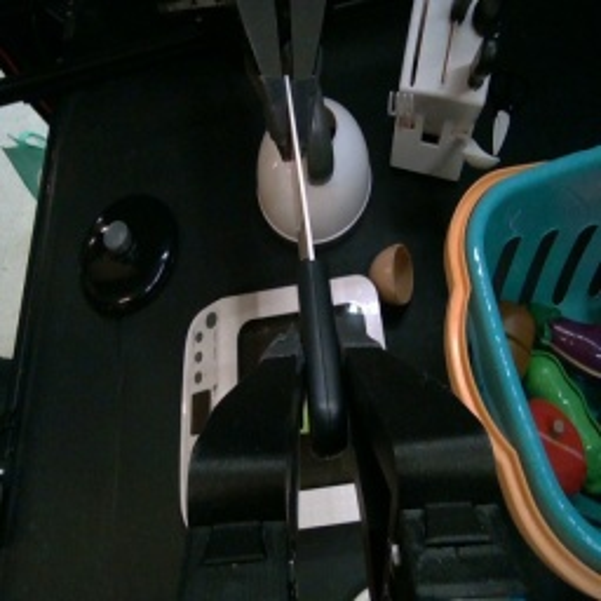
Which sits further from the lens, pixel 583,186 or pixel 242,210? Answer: pixel 242,210
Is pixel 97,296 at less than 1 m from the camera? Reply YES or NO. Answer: YES
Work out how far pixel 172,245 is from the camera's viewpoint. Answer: 0.454 m
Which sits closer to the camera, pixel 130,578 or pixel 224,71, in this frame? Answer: pixel 130,578
